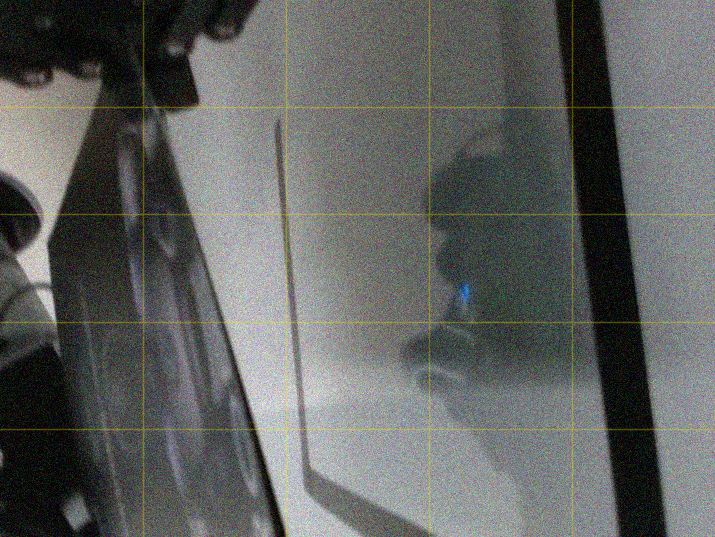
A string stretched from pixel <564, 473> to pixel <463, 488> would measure 7.6 centimeters.
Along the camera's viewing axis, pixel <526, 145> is 29.6 centimeters out.
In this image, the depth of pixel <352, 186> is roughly 45.4 centimeters.
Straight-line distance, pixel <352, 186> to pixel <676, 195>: 24.3 centimeters.
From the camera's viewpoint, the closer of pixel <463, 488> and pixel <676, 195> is pixel <676, 195>.
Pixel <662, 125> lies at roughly 23.5 centimeters from the camera.
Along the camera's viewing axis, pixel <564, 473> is 28.3 centimeters out.
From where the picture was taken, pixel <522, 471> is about 30.8 centimeters away.
